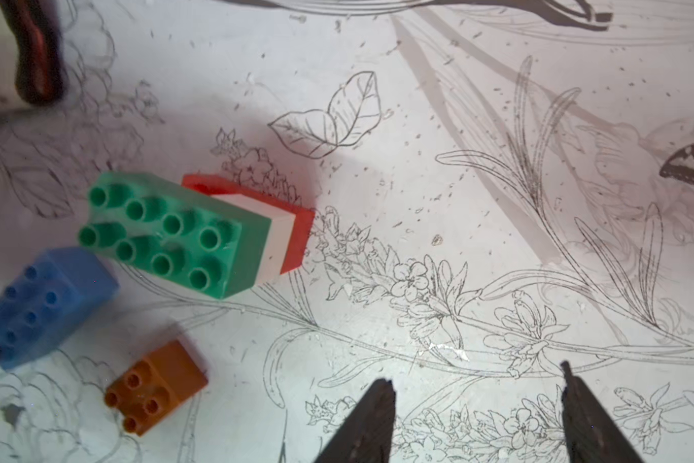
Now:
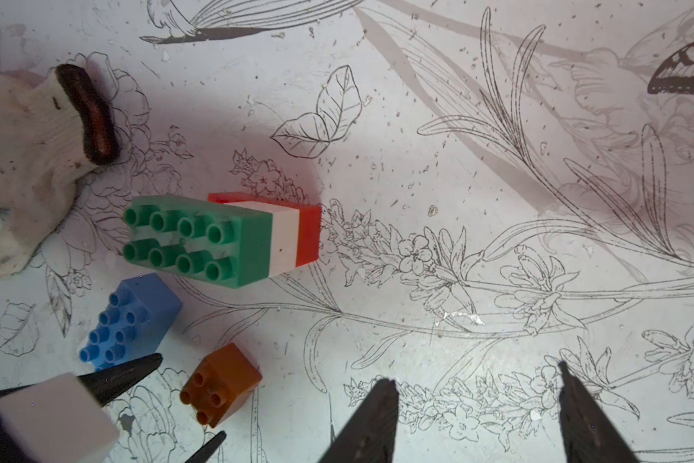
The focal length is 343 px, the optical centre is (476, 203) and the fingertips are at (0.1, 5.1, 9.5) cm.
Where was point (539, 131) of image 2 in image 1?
[556, 187]
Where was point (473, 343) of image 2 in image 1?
[454, 378]
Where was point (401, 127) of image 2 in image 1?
[419, 149]
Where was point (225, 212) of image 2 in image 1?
[224, 214]
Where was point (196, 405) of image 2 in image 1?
[124, 409]
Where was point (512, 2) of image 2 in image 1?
[554, 58]
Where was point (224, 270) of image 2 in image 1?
[212, 279]
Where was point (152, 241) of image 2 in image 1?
[117, 227]
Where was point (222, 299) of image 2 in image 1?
[174, 290]
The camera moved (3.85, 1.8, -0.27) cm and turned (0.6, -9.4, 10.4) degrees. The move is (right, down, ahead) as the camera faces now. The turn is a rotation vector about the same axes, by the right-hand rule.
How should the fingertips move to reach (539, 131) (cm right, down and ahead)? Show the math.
Same point in image 1: (556, 187)
Lens distortion: small
Without the rotation = (556, 187) rotated by (-0.6, 9.4, -10.4) degrees = (614, 170)
Disparity in x = 614 - 539 = 75 px
Pixels from centre = 614 - 476 = 138 px
Depth = (focal length · move right - pixels from centre · move ahead) / disparity = (343 · 3.85 - 138 · (-0.27)) / 75 = (1320.55 - (-37.26)) / 75 = 1357.81 / 75 = 18.1 cm
Right of the camera ≈ 3.3 cm
Down from the camera ≈ -3.5 cm
Offset = (right, down, depth) - fingertips = (3.3, -3.5, 18.1) - (0.1, 5.1, 9.5) = (3.2, -8.6, 8.6) cm
If I closed now, would that point be between the fingertips? no
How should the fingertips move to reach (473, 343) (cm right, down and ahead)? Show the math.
Same point in image 1: (454, 378)
Lens distortion: small
Without the rotation = (454, 378) rotated by (-0.6, 9.4, -10.4) degrees = (543, 380)
Disparity in x = 543 - 473 = 70 px
Pixels from centre = 543 - 476 = 67 px
Depth = (focal length · move right - pixels from centre · move ahead) / disparity = (343 · 3.85 - 67 · (-0.27)) / 70 = (1320.55 - (-18.09)) / 70 = 1338.64 / 70 = 19.1 cm
Right of the camera ≈ -0.2 cm
Down from the camera ≈ 7.3 cm
Offset = (right, down, depth) - fingertips = (-0.2, 7.3, 19.1) - (0.1, 5.1, 9.5) = (-0.3, 2.2, 9.6) cm
If I closed now, would that point be between the fingertips? no
